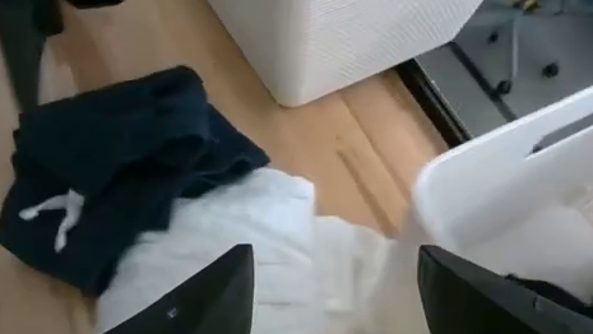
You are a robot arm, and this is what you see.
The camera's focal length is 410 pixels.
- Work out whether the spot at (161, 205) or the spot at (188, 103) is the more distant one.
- the spot at (188, 103)
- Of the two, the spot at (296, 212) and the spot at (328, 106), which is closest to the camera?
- the spot at (296, 212)
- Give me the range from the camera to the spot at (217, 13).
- ~0.516 m
